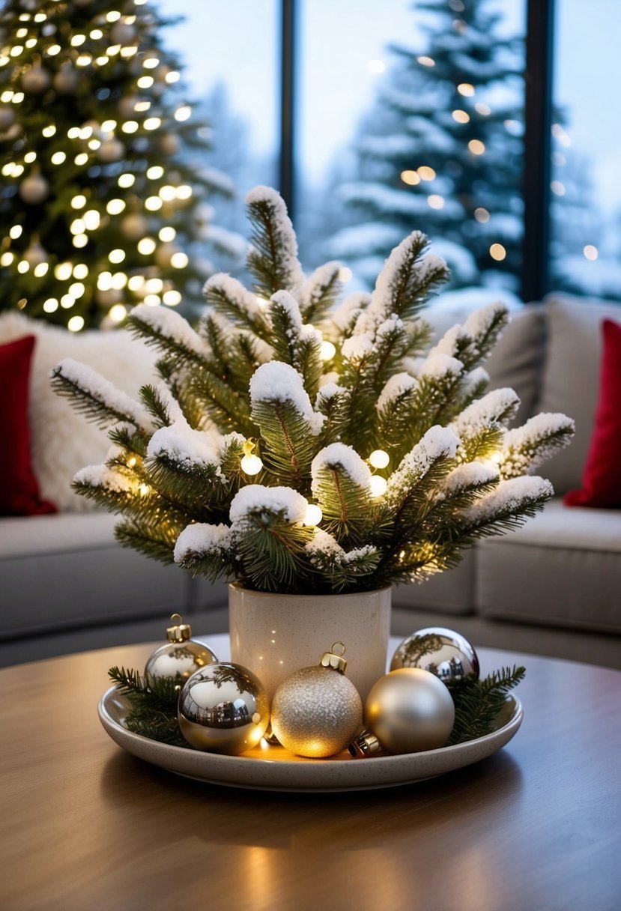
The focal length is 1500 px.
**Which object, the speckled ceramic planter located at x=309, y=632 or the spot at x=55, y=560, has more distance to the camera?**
The spot at x=55, y=560 is further.

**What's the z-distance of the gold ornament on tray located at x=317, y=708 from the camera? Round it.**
Looks like 126 cm.

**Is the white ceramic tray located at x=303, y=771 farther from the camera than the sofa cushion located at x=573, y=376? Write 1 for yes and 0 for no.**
0

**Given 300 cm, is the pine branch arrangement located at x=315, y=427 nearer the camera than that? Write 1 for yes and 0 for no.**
1

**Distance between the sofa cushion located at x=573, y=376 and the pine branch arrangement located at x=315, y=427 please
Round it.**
About 174 cm.

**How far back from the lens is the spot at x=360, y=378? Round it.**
137 cm from the camera.

